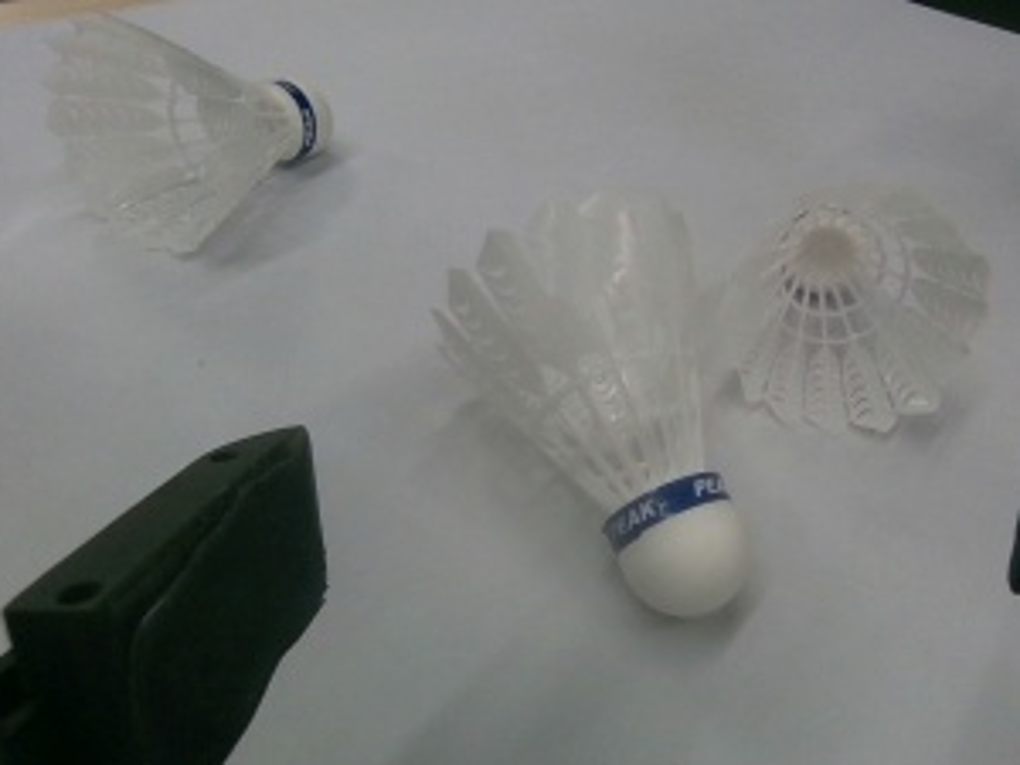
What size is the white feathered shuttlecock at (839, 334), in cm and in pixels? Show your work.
True size: about 6.3 cm
Opposite edges: (797, 419), (910, 194)
Size in pixels = sqrt((910 - 797)^2 + (419 - 194)^2) = 252 px
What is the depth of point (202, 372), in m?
0.19
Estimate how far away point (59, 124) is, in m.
0.21
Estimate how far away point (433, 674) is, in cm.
13.9
